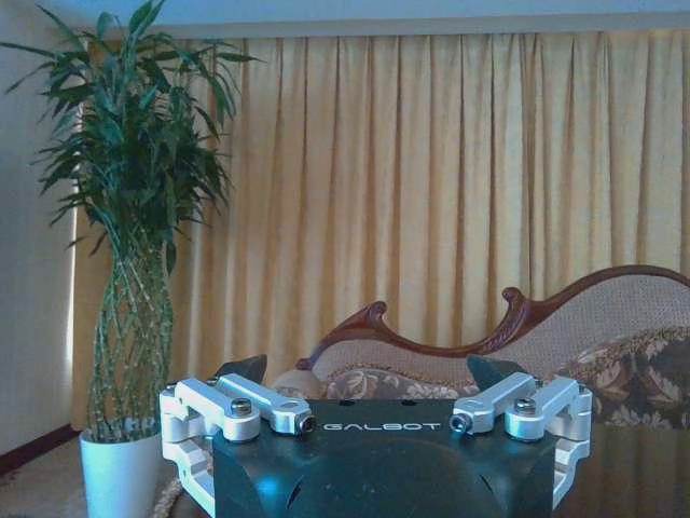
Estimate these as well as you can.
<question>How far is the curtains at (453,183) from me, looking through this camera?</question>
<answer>2.29 metres</answer>
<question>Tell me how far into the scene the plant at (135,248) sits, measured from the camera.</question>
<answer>1.73 metres</answer>
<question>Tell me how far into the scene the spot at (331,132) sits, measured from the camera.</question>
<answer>2.36 metres</answer>
